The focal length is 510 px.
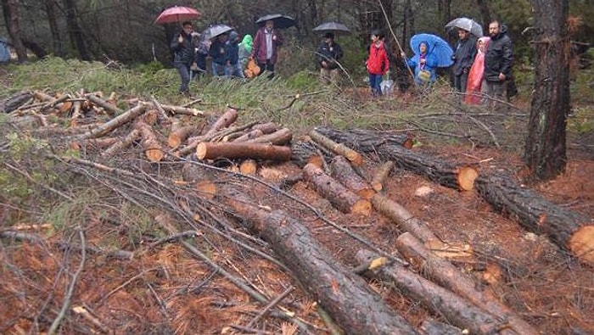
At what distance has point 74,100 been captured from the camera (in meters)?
8.33

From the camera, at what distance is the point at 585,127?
6871 mm

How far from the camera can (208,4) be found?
1500 centimetres

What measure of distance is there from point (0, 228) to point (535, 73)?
5302mm

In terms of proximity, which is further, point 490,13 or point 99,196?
point 490,13

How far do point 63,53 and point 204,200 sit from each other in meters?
13.6

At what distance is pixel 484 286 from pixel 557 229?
41.6 inches

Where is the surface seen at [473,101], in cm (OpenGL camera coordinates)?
(290, 109, -841)

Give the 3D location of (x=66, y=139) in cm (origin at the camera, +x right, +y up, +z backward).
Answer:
(-280, 34, -622)

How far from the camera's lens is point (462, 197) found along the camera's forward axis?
5.44m

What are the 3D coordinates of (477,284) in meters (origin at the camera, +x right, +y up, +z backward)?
(1.29, -0.83, -3.65)

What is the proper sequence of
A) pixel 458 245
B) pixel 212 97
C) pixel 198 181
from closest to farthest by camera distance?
1. pixel 458 245
2. pixel 198 181
3. pixel 212 97

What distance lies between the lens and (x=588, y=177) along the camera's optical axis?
5398 mm

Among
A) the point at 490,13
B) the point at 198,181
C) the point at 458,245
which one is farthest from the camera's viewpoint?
the point at 490,13

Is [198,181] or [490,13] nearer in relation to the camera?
[198,181]

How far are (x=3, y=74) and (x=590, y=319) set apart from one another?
1309 cm

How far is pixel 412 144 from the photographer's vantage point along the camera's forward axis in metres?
6.71

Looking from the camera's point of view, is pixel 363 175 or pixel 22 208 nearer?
pixel 22 208

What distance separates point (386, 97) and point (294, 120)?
192 centimetres

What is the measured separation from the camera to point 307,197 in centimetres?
569

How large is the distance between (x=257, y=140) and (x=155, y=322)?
342 centimetres

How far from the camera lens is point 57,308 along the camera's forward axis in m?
3.30

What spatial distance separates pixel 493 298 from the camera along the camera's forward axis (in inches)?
137
